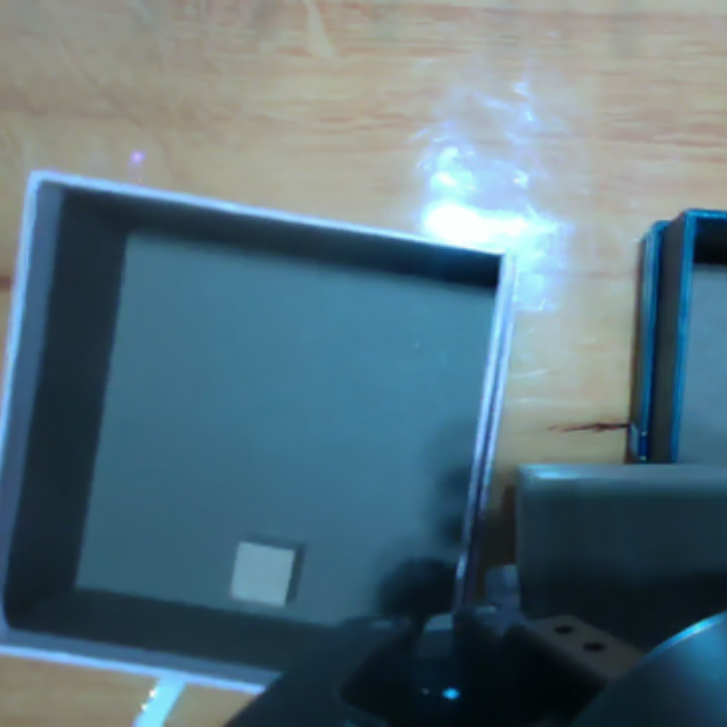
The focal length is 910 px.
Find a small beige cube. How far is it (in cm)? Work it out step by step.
Pixel: (265, 562)
Endpoints: (258, 603), (268, 545)
Size in the image = √((268 − 258)² + (603 − 545)²) = 59 px
True size ≈ 2.1 cm
Distance from the camera = focal length × true size / size in the image = 910 × 2.1 / 59 = 32.4 cm
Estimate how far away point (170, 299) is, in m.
0.34
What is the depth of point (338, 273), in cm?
34.5
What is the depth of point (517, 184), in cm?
35.2
